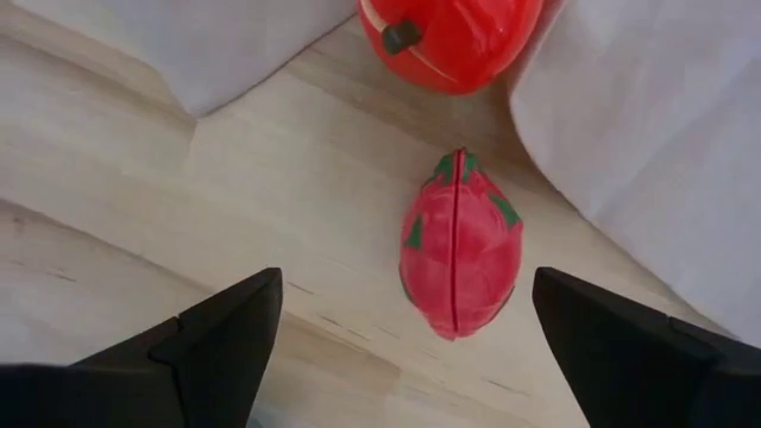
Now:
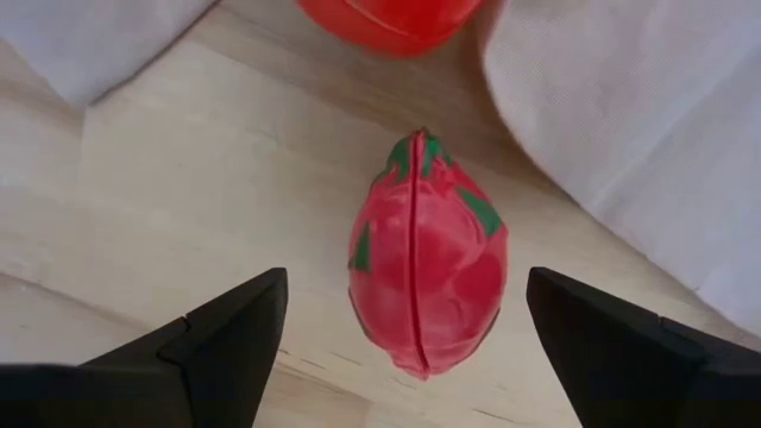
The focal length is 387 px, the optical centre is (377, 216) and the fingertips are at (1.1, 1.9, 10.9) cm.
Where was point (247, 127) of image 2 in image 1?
[320, 139]
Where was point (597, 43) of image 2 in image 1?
[596, 89]
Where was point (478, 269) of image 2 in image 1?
[500, 253]
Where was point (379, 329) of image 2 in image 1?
[422, 296]
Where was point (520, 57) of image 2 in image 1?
[538, 97]
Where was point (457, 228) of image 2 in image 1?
[486, 222]
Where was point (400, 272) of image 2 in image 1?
[445, 250]
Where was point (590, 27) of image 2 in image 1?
[591, 78]
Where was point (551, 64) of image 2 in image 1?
[561, 104]
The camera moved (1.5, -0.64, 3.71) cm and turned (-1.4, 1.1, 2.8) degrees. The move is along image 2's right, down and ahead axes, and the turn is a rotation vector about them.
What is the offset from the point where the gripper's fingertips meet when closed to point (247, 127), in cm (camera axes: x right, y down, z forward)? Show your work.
Match in image 1: (320, 139)
Lens distortion: small
Without the rotation = (320, 139) rotated by (1.4, -1.1, -2.8) degrees = (308, 132)
Shift in x = 308 - 247 = 61 px
Pixels from centre = 308 - 377 = -69 px
Depth = (focal length * move right - pixels from centre * move ahead) / shift = (387 * 1.5 - (-69) * 3.71) / 61 = (580.5 - (-255.99)) / 61 = 836.49 / 61 = 13.7 cm
Right of the camera = (x - centre x) * depth / focal length = (247 - 377) * 13.7 / 387 = -4.6 cm
Down from the camera = (y - centre y) * depth / focal length = (127 - 216) * 13.7 / 387 = -3.2 cm
Offset = (right, down, depth) - fingertips = (-4.6, -3.2, 13.7) - (1.1, 1.9, 10.9) = (-5.7, -5.1, 2.8) cm
Is that point where the fingertips would close? no
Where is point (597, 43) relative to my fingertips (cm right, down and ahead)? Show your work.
Match in image 1: (596, 89)
Lens distortion: small
Without the rotation = (596, 89) rotated by (1.4, -1.1, -2.8) degrees = (581, 69)
Shift in y = 69 - 43 = 26 px
Pixels from centre = 69 - 216 = -147 px
Depth = (focal length * move down - pixels from centre * move ahead) / shift = (387 * (-0.64) - (-147) * 3.71) / 26 = (-247.68 - (-545.37)) / 26 = 297.69 / 26 = 11.4 cm
Right of the camera: about 6.6 cm
Down from the camera: about -5.2 cm
Offset = (right, down, depth) - fingertips = (6.6, -5.2, 11.4) - (1.1, 1.9, 10.9) = (5.5, -7.1, 0.5) cm
Is that point where the fingertips would close? no
